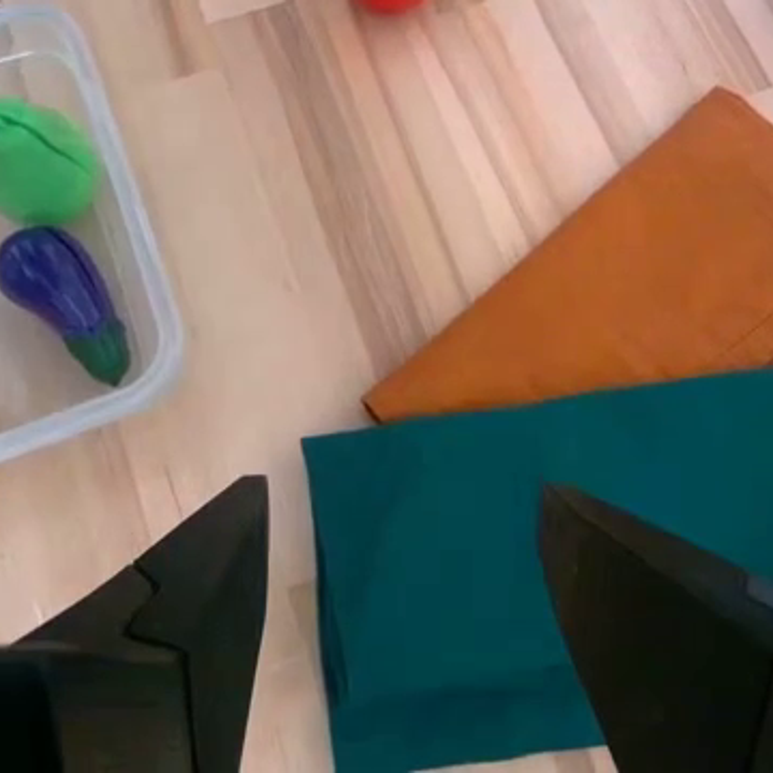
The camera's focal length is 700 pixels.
Hand placement for shoving the purple eggplant away from the gripper: left or right side of it, from the camera's view? -> right
For the purple eggplant to be deleted by the crop, which half of the frame should be trimmed off, right or left? -> left
